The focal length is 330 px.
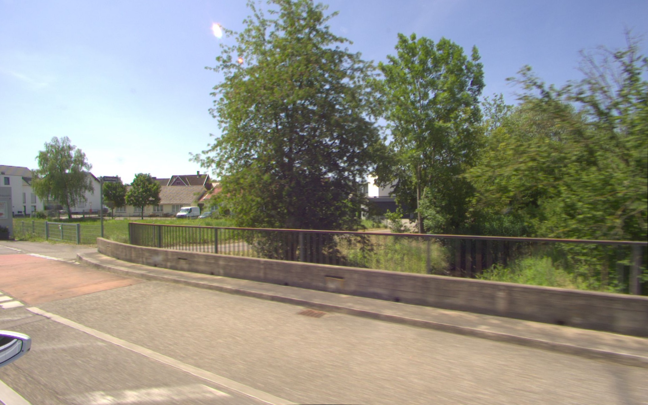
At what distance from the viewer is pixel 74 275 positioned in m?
7.68

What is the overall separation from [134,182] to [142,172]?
2.63 meters

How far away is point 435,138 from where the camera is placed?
2130 cm

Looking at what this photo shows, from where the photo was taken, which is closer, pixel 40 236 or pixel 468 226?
pixel 40 236

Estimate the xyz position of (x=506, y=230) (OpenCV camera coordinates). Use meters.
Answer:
(17.87, 2.03, 32.46)

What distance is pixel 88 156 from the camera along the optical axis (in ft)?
203

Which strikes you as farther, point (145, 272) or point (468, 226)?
point (468, 226)

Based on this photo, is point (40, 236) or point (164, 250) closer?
point (164, 250)

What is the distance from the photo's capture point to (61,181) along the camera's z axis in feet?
181

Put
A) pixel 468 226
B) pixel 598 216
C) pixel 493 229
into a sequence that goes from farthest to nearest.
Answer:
pixel 493 229 > pixel 468 226 > pixel 598 216

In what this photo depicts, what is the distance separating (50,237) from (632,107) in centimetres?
2693

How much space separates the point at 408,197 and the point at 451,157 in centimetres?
402

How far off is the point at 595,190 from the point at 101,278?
11.3 metres

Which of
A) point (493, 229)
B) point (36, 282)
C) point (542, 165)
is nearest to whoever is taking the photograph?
point (36, 282)

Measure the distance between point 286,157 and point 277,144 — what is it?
2.18 feet

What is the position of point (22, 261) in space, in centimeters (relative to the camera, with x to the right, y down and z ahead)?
(-908, 152, 995)

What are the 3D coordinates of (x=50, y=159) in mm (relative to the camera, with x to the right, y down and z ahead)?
(-46385, -8043, 56141)

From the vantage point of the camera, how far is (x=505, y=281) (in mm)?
13854

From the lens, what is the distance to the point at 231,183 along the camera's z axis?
33.2 ft

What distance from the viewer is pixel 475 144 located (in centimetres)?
2346

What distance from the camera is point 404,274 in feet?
56.7

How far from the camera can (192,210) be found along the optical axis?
58.9 m

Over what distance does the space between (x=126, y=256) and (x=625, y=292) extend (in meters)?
13.0
